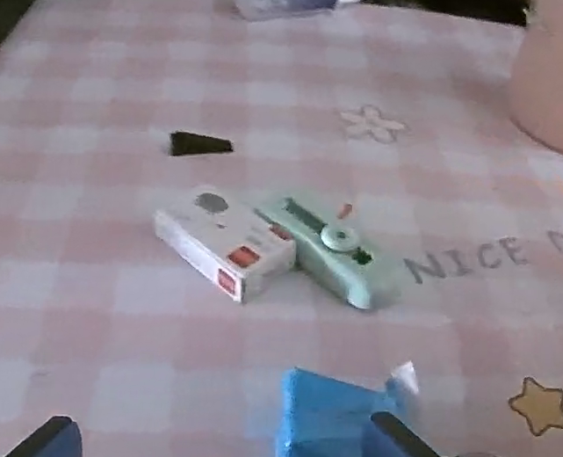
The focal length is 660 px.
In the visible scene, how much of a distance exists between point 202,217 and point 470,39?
0.303m

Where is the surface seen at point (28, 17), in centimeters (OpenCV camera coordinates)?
(-18.6, -16.1, 44.8)

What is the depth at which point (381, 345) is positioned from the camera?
0.816ft

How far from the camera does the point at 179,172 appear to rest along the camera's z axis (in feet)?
1.040

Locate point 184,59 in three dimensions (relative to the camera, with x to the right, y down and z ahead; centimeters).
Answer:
(-6.1, -10.8, 40.5)

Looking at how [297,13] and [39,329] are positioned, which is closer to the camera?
[39,329]

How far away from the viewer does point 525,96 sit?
37.4cm

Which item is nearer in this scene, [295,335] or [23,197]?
[295,335]

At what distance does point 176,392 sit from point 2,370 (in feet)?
0.216

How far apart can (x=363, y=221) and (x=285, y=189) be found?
4.0 cm

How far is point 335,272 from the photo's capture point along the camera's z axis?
25.9 centimetres

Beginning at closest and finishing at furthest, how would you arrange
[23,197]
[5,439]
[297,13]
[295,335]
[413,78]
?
[5,439] → [295,335] → [23,197] → [413,78] → [297,13]

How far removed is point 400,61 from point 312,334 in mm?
248

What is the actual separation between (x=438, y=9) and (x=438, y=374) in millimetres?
375

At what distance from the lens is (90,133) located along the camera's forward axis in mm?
338

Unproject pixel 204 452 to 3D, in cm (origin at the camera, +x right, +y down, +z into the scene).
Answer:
(-2.5, 7.4, 20.8)

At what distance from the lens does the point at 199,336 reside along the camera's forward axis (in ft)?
0.802

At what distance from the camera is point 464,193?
0.326 metres

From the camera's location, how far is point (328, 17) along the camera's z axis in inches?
18.58

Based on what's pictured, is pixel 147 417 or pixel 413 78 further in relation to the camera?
pixel 413 78

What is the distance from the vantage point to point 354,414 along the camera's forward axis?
0.646 feet

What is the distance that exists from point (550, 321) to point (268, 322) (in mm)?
123

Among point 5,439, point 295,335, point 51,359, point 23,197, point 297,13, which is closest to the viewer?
point 5,439
